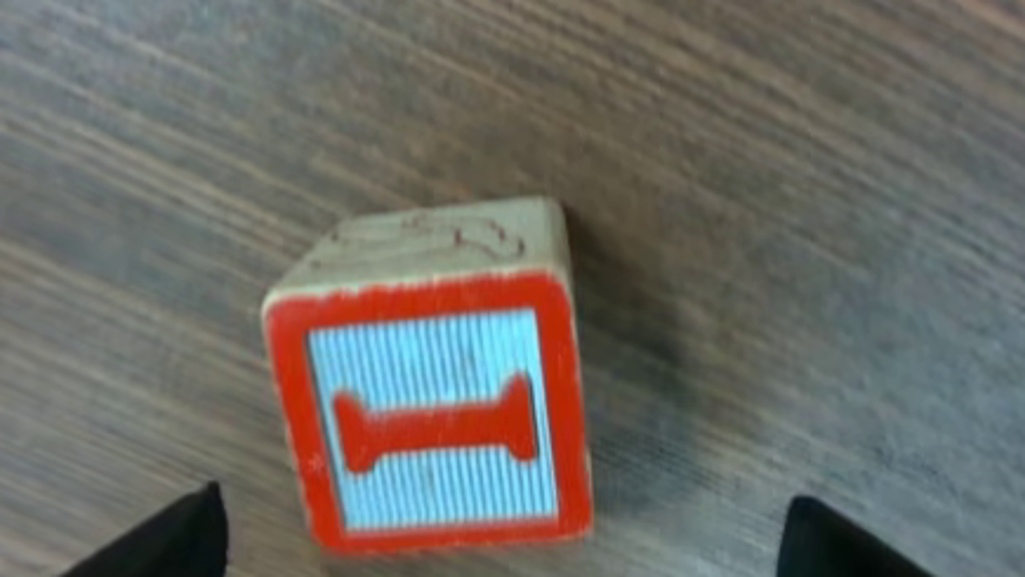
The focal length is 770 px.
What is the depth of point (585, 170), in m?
0.096
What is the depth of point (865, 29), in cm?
9.0
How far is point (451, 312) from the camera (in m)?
0.071
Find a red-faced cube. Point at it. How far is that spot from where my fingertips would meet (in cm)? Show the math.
Where the fingertips would meet: pixel (500, 532), depth ≈ 9.5 cm
Red-faced cube: pixel (418, 314), depth ≈ 7.1 cm
Ahead = object depth - fingertip depth = 7.1 - 9.5 = -2.4 cm
Right of the fingertips ≈ -0.8 cm
Down from the fingertips ≈ -2.9 cm
Straight-line distance = √(ahead² + right² + down²) = √((-2.4)² + (-0.8)² + (-2.9)²) = 3.8 cm
